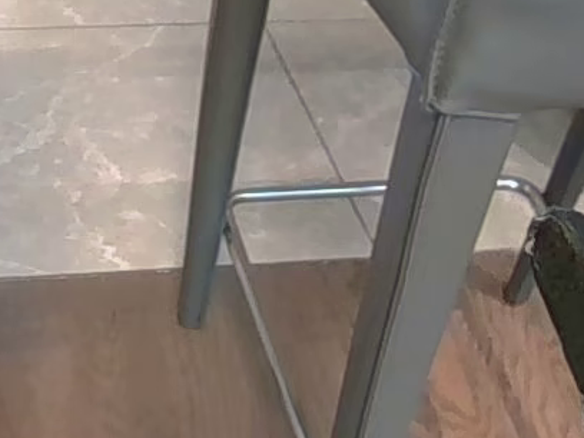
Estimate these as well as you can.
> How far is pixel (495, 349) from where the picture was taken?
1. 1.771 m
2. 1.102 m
2
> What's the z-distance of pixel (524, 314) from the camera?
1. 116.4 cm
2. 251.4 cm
1
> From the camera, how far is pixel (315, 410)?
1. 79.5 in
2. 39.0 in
2
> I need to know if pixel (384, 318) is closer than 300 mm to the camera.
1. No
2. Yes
1
